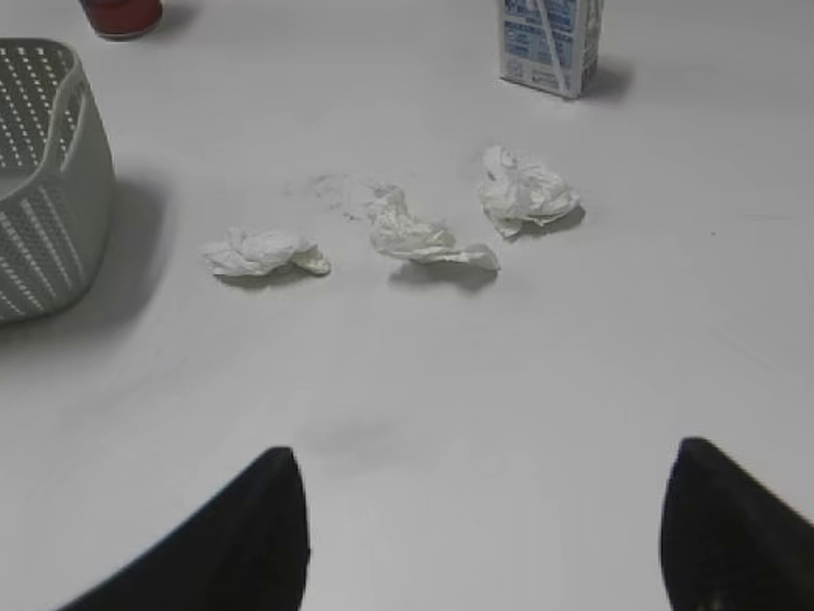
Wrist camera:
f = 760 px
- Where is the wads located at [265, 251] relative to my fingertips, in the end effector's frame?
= Left by 12.4 cm, then down by 6.2 cm, then forward by 33.3 cm
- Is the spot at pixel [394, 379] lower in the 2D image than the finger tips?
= Nope
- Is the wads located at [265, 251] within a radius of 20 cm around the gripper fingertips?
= Nope
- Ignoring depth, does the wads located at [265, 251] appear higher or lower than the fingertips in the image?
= Higher
